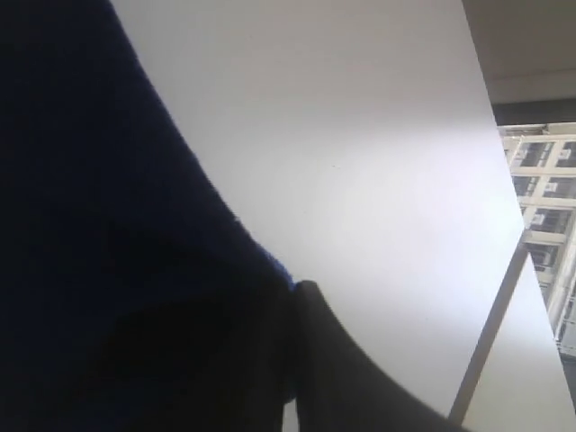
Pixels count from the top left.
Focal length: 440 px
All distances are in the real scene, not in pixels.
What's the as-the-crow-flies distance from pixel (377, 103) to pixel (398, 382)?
246 mm.

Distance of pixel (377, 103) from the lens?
363 mm.

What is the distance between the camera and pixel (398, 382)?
401 mm.

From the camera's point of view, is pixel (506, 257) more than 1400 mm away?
No.

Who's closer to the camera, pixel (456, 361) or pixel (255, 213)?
Pixel (255, 213).

